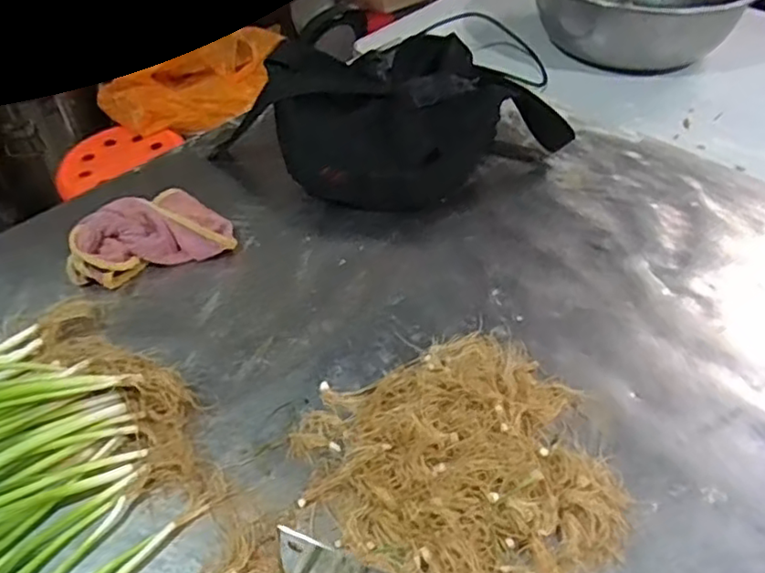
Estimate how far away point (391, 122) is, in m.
0.623
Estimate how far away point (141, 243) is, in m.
0.586
